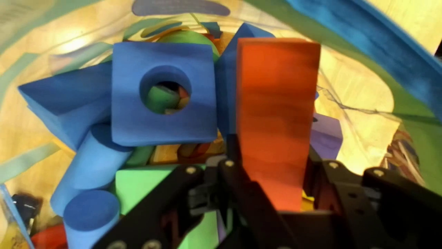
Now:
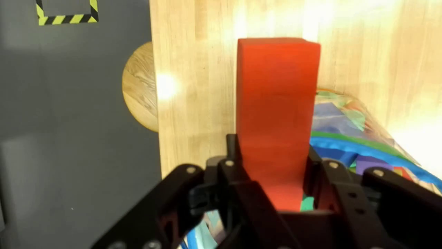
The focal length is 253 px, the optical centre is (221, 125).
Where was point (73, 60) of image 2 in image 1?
out of view
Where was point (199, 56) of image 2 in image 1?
out of view
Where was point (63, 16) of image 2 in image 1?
out of view
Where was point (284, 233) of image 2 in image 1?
on the gripper
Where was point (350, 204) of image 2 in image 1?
on the gripper
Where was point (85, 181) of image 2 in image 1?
out of view
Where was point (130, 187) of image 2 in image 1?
out of view
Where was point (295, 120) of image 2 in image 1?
moved
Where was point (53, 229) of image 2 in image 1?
out of view
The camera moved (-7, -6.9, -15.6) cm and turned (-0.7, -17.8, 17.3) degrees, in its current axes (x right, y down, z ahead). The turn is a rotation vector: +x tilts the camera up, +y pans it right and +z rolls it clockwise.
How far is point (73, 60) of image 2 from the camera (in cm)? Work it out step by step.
In image 1: out of view, so can't triangulate
Depth ≈ 165.8 cm
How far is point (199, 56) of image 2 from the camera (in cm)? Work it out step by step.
In image 1: out of view, so can't triangulate
Depth ≈ 52.8 cm
